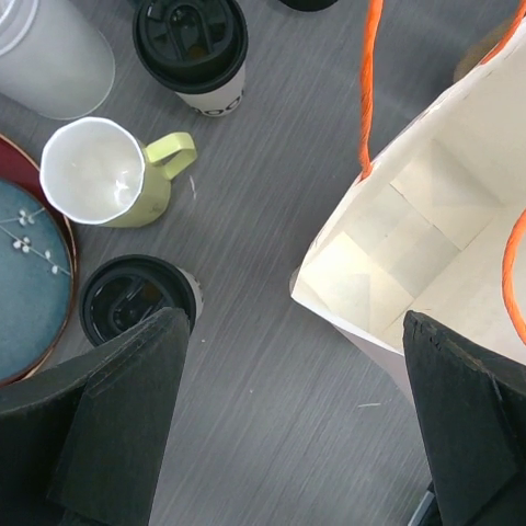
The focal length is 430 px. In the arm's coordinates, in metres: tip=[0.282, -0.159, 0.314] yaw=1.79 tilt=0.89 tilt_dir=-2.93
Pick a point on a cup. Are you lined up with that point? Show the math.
Cup: at (106, 180)
Where the gripper would land if lowered straight down: (296, 285)
Gap right in the image ≈ -0.169 m
Gap up in the image ≈ 0.097 m
Image right, in the arm's axes = (cos(yaw), sin(yaw)) = (cos(1.79), sin(1.79)) = (-0.217, 0.976)
Image up, in the arm's axes = (-sin(yaw), cos(yaw)) = (-0.976, -0.217)
Move = gap right · image right + gap up · image up = -0.169 · (-0.217, 0.976) + 0.097 · (-0.976, -0.217) = (-0.058, -0.186) m
Goal = tip + move = (0.282, -0.159) + (-0.058, -0.186) = (0.224, -0.345) m
Distance to move = √((-0.058)² + (-0.186)²) = 0.195 m
Lined up (within 0.02 m)? 0.195 ≥ 0.02, so no
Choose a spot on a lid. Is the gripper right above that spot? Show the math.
Lid: at (189, 41)
Where the gripper would land if lowered straight down: (296, 285)
Gap right in the image ≈ -0.080 m
Gap up in the image ≈ 0.191 m
Image right, in the arm's axes = (cos(yaw), sin(yaw)) = (cos(1.79), sin(1.79)) = (-0.217, 0.976)
Image up, in the arm's axes = (-sin(yaw), cos(yaw)) = (-0.976, -0.217)
Move = gap right · image right + gap up · image up = -0.080 · (-0.217, 0.976) + 0.191 · (-0.976, -0.217) = (-0.169, -0.120) m
Goal = tip + move = (0.282, -0.159) + (-0.169, -0.120) = (0.113, -0.279) m
Distance to move = √((-0.169)² + (-0.120)²) = 0.207 m
Lined up (within 0.02 m)? 0.207 ≥ 0.02, so no
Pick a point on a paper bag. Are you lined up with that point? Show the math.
Paper bag: at (413, 240)
Where the gripper would land if lowered straight down: (296, 285)
Gap right in the image ≈ 0.122 m
Gap up in the image ≈ 0.048 m
Image right, in the arm's axes = (cos(yaw), sin(yaw)) = (cos(1.79), sin(1.79)) = (-0.217, 0.976)
Image up, in the arm's axes = (-sin(yaw), cos(yaw)) = (-0.976, -0.217)
Move = gap right · image right + gap up · image up = 0.122 · (-0.217, 0.976) + 0.048 · (-0.976, -0.217) = (-0.073, 0.109) m
Goal = tip + move = (0.282, -0.159) + (-0.073, 0.109) = (0.209, -0.050) m
Distance to move = √((-0.073)² + 0.109²) = 0.131 m
Lined up (within 0.02 m)? 0.131 ≥ 0.02, so no
